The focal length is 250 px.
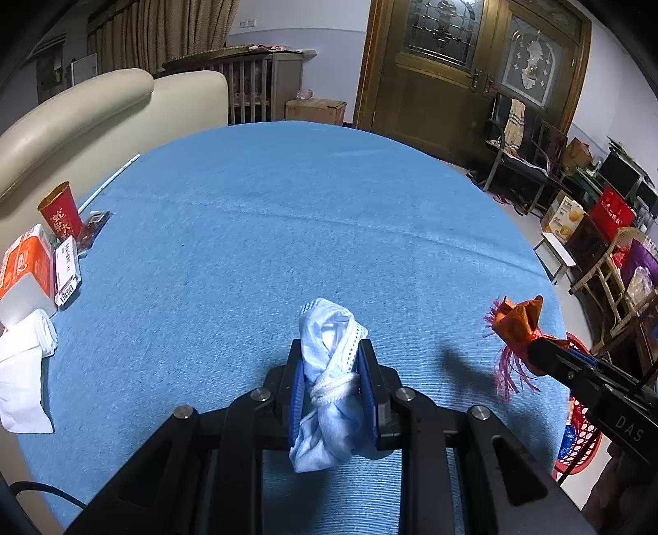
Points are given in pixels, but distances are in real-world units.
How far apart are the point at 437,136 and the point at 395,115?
47.6cm

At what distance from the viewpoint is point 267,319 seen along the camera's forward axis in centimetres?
19.5

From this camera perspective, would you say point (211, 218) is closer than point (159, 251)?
No

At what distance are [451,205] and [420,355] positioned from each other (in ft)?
0.880

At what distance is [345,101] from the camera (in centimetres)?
199.2

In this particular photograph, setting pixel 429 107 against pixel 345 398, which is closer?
pixel 345 398

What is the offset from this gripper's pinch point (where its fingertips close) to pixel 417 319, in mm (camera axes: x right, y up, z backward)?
(79, 2, -78)

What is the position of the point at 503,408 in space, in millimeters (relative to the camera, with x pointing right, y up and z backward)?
(150, -107, -156)

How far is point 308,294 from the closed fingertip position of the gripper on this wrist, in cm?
8.9

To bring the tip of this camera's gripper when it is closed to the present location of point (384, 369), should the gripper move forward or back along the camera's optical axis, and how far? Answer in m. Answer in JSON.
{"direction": "back", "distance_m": 0.034}

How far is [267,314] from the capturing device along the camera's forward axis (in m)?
0.198

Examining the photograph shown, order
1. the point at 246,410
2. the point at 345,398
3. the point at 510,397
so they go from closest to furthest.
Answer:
the point at 246,410 → the point at 345,398 → the point at 510,397

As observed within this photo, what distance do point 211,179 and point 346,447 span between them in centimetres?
37.9

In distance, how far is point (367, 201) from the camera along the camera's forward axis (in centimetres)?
31.9

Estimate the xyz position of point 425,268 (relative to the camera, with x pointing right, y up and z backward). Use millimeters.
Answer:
(102, 14, -250)

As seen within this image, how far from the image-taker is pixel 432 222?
1.006 feet

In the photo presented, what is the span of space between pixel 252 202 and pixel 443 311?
0.250 metres

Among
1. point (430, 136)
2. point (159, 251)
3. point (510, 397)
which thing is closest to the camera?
point (510, 397)

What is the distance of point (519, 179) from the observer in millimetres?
1919

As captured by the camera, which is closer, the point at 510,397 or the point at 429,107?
the point at 510,397

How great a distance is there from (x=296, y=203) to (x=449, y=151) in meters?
2.598

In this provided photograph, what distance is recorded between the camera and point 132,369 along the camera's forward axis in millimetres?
147

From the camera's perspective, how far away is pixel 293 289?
21.6 cm

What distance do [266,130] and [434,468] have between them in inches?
24.20

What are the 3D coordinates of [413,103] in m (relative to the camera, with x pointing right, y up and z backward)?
(0.832, 1.720, -1.885)

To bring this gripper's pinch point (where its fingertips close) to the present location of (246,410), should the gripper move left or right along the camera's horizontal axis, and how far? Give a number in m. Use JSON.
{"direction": "left", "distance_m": 0.025}

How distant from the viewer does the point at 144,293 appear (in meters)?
0.194
